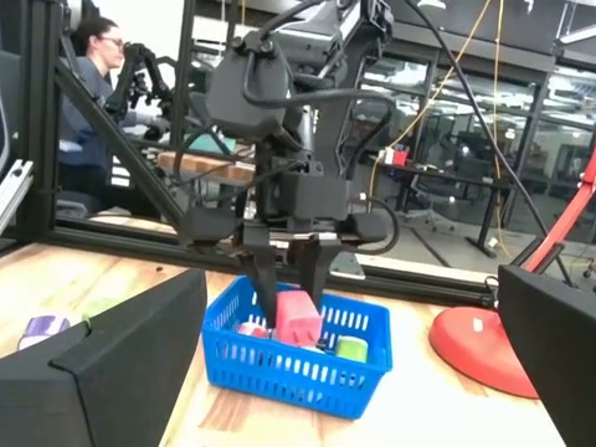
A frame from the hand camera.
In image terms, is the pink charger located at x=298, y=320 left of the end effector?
yes
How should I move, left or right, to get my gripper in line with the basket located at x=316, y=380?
left
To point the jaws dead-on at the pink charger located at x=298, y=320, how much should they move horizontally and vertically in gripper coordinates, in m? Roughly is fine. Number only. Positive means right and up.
(-0.03, -0.13)
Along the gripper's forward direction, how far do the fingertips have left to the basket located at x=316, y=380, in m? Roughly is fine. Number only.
0.15
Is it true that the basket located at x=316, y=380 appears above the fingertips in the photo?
no
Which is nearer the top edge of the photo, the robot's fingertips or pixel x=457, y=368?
the robot's fingertips
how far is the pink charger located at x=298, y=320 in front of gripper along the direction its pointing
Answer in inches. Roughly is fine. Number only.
7
